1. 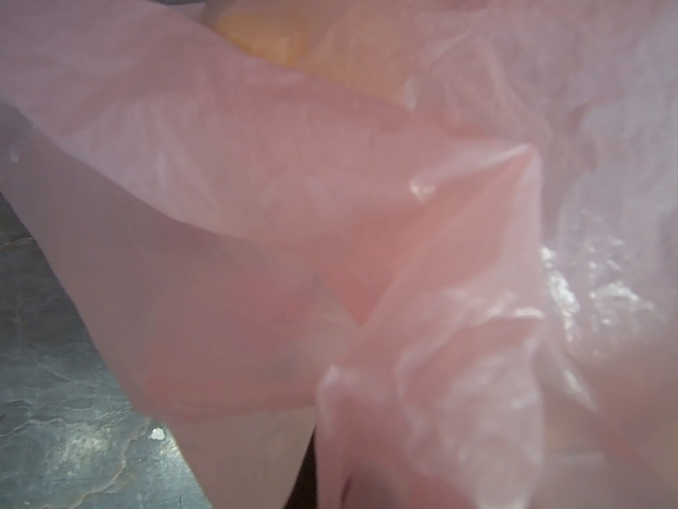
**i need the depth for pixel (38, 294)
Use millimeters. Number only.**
136

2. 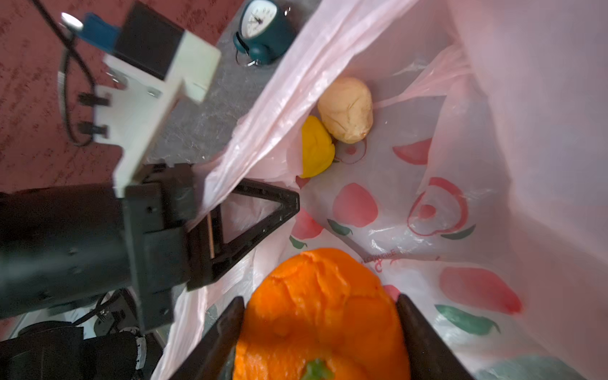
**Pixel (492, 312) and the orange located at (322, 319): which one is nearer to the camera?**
orange located at (322, 319)

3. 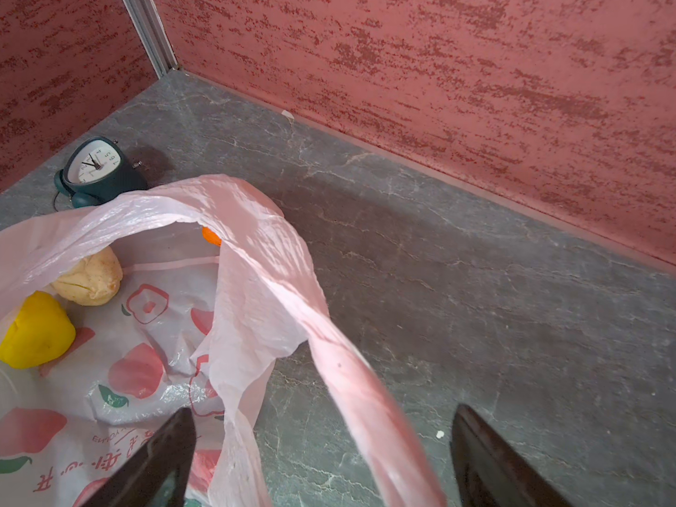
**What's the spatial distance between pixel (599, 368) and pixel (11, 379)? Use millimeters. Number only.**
601

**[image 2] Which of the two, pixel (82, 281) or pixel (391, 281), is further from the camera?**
pixel (391, 281)

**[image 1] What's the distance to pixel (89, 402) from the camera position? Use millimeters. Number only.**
142

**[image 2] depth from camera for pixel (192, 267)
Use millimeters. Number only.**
144

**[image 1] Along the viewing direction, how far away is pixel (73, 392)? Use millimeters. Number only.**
140

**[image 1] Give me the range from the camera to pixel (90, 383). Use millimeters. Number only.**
143

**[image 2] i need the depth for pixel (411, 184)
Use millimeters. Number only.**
272

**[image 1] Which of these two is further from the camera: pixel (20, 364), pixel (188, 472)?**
pixel (188, 472)

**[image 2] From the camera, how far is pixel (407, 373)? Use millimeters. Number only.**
78

